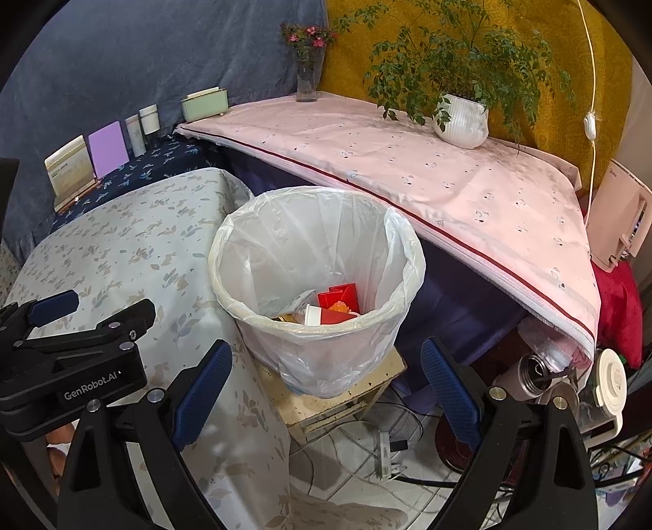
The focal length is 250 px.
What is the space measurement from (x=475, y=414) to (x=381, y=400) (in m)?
0.893

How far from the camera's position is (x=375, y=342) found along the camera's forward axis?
0.808 ft

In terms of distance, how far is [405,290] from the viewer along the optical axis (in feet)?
0.732

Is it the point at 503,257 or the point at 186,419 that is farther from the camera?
the point at 503,257

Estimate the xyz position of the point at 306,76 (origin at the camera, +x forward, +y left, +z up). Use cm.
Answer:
(87.0, 9.6, 88.1)

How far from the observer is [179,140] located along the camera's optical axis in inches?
32.89

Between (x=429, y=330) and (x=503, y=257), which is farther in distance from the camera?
(x=429, y=330)

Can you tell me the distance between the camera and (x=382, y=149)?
456 mm

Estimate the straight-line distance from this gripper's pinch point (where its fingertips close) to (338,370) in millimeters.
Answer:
136

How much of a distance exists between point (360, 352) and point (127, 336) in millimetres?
207

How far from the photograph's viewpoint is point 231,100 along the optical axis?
0.924 m

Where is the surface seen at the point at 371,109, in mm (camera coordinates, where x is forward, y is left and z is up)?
(802, -164, 625)

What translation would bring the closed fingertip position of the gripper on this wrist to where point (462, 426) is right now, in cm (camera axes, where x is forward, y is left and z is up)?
(-6.3, -4.5, -1.6)

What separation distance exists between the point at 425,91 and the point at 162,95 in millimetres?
1019

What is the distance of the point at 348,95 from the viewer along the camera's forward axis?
98.6cm

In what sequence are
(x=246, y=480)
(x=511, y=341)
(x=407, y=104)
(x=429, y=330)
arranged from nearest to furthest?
1. (x=246, y=480)
2. (x=511, y=341)
3. (x=407, y=104)
4. (x=429, y=330)

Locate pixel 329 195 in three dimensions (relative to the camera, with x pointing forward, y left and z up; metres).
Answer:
(0.367, -0.003, 0.118)

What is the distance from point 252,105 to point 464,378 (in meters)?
1.189

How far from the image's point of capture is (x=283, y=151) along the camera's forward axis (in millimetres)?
434

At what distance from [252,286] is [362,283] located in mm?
184

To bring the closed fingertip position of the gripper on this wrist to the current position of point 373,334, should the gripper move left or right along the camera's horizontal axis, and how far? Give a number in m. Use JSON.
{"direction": "right", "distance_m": 0.041}

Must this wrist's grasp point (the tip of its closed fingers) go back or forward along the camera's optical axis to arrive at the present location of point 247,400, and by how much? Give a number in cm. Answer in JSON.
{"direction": "forward", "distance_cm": 5.8}

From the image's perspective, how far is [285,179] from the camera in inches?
27.78

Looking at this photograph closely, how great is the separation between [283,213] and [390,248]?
17.3cm

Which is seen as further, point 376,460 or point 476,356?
point 376,460

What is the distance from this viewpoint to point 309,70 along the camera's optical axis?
0.854 m

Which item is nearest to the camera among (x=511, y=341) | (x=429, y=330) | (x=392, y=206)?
(x=392, y=206)
